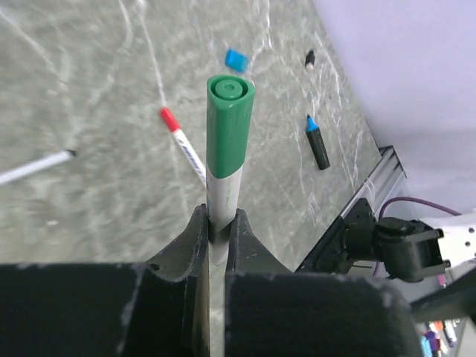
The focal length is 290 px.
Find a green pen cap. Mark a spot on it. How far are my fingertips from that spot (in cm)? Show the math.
Where the fingertips would meet: at (225, 215), depth ≈ 14.9 cm
Green pen cap: at (230, 94), depth ≈ 8.4 cm
Ahead = object depth - fingertip depth = 8.4 - 14.9 = -6.5 cm
Right of the fingertips ≈ 0.4 cm
Down from the fingertips ≈ -4.2 cm
Straight-line distance = √(ahead² + right² + down²) = √((-6.5)² + 0.4² + (-4.2)²) = 7.7 cm
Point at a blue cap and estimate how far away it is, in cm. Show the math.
Location: (236, 61)
Edge pixels: (226, 56), (246, 66)
Apparent size = √((246 - 226)² + (66 - 56)²) = 22 px
Actual size ≈ 3.3 cm
Depth = focal length × actual size / apparent size = 290 × 3.3 / 22 = 43.5 cm
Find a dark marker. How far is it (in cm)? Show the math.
Location: (313, 132)
Edge pixels: (307, 115), (325, 168)
Apparent size = √((325 - 307)² + (168 - 115)²) = 56 px
Actual size ≈ 9.8 cm
Depth = focal length × actual size / apparent size = 290 × 9.8 / 56 = 50.8 cm
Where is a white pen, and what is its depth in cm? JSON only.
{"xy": [167, 117], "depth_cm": 35.0}
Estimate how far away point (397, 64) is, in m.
0.586
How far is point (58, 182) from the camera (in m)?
0.283
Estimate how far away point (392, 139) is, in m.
0.678
